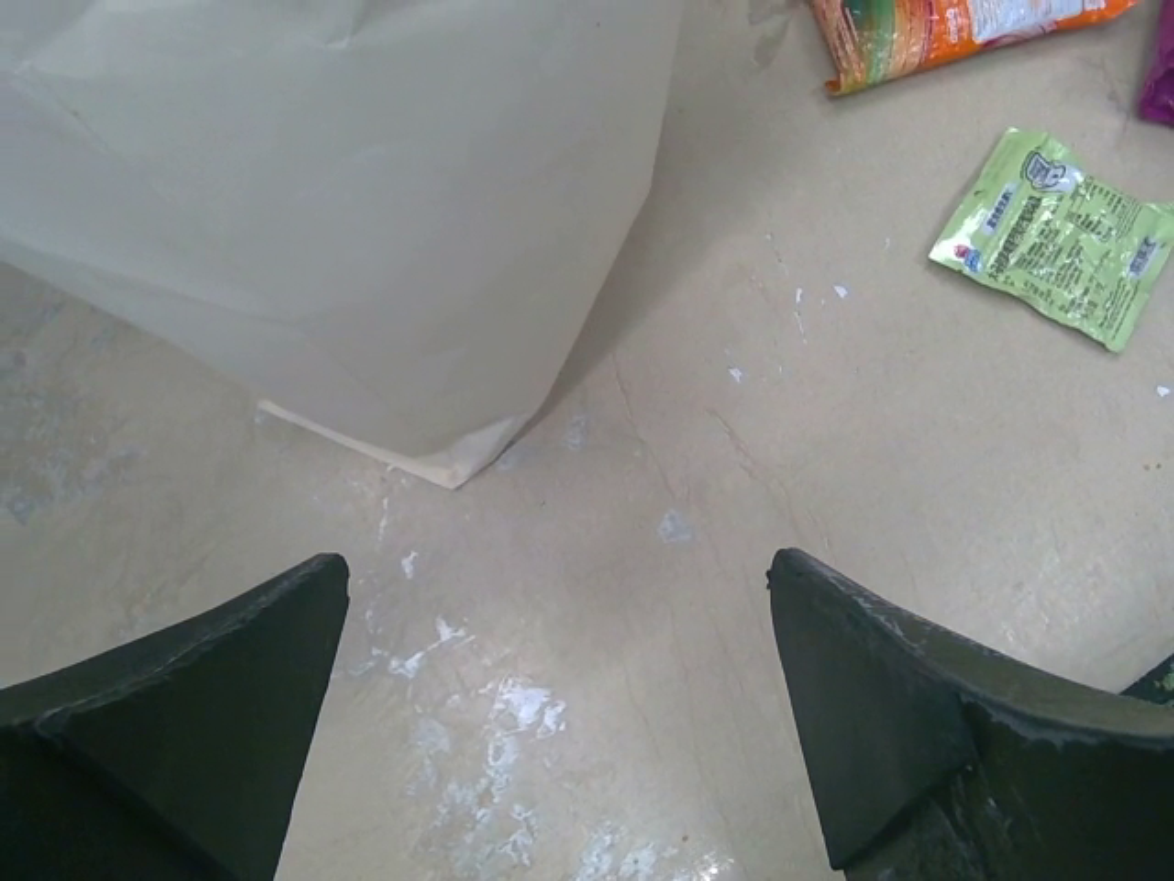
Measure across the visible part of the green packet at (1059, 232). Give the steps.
True size ≈ 7.2 cm
Endpoints: (1026, 301), (1088, 176)
Size in the image = √((1088 - 1026)² + (301 - 176)²) = 140 px
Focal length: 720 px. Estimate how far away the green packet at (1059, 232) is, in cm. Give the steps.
Distance = focal length × true size / size in the image = 720 × 7.2 / 140 = 37.0 cm
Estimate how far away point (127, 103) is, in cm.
14.2
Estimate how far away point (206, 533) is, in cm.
37.0
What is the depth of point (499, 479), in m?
0.365
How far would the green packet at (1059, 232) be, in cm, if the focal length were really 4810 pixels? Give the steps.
Distance = focal length × true size / size in the image = 4810 × 7.2 / 140 = 247.4 cm
